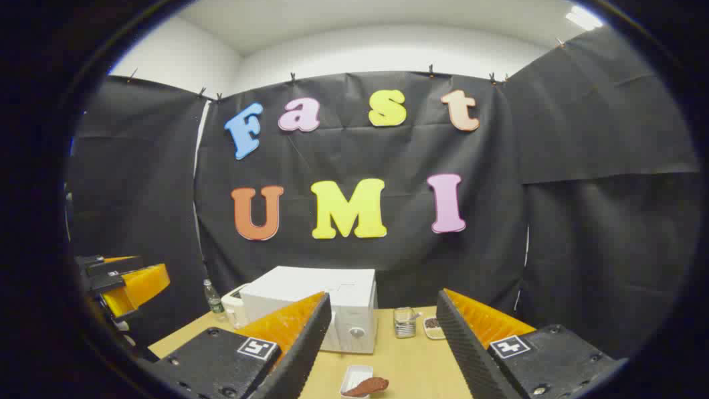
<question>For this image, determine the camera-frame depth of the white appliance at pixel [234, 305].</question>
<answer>57.2cm</answer>
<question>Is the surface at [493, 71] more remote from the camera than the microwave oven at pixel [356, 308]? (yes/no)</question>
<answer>Yes</answer>
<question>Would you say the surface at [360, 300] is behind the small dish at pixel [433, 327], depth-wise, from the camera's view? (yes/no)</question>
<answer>No</answer>
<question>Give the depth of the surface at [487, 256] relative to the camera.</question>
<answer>87.0cm</answer>
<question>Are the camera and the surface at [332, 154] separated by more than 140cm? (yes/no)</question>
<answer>No</answer>
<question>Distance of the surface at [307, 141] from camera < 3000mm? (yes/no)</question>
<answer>Yes</answer>
